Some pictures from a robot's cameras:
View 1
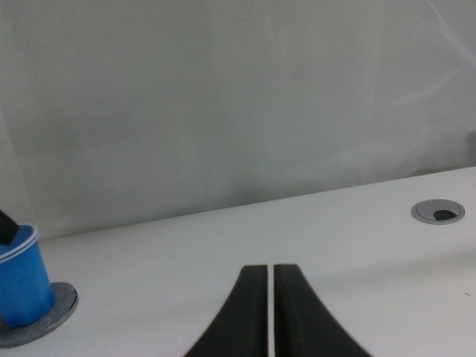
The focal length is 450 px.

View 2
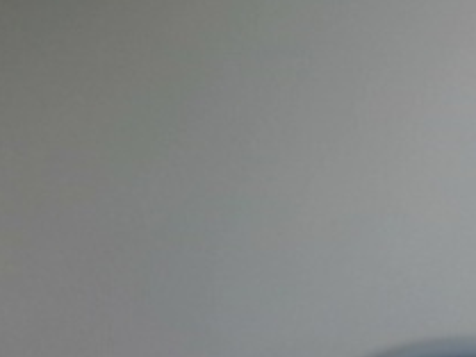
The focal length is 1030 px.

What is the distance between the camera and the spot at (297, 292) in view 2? Relative to the camera, the spot at (297, 292) in view 2 sits at a depth of 21.3 cm.
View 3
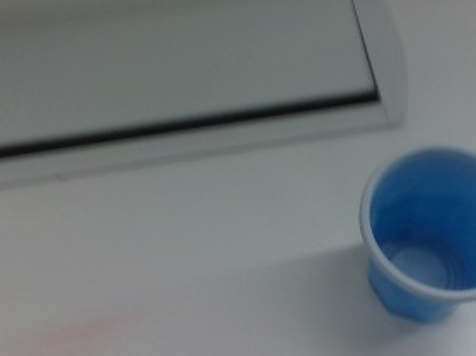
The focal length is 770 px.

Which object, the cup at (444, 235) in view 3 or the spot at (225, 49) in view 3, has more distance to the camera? For the cup at (444, 235) in view 3 versus the spot at (225, 49) in view 3, the deeper object is the spot at (225, 49) in view 3.
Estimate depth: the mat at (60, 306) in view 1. In camera coordinates, the mat at (60, 306) in view 1 has a depth of 45.5 cm.
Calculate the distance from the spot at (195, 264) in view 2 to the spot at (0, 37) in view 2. The estimated distance from the spot at (0, 37) in view 2 to the spot at (195, 264) in view 2 is 6.4 cm.
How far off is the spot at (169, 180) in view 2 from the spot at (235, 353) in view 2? The distance from the spot at (235, 353) in view 2 to the spot at (169, 180) in view 2 is 3.9 cm.
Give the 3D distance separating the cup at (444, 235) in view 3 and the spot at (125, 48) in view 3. In the real scene, the cup at (444, 235) in view 3 and the spot at (125, 48) in view 3 are separated by 22.2 cm, point to point.
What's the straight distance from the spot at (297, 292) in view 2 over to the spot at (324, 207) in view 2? From the spot at (297, 292) in view 2 to the spot at (324, 207) in view 2 it is 1.9 cm.
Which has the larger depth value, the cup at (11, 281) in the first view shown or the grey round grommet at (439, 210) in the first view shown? Ranking the cup at (11, 281) in the first view shown and the grey round grommet at (439, 210) in the first view shown by depth, the farther comes out as the grey round grommet.
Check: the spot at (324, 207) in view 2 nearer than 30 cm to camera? yes
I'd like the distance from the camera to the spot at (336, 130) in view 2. The z-distance from the camera to the spot at (336, 130) in view 2 is 22.1 cm.
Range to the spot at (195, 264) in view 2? In camera coordinates, the spot at (195, 264) in view 2 has a depth of 21.4 cm.
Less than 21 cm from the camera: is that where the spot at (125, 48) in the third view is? no
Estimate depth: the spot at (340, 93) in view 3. The z-distance from the camera to the spot at (340, 93) in view 3 is 44.9 cm.
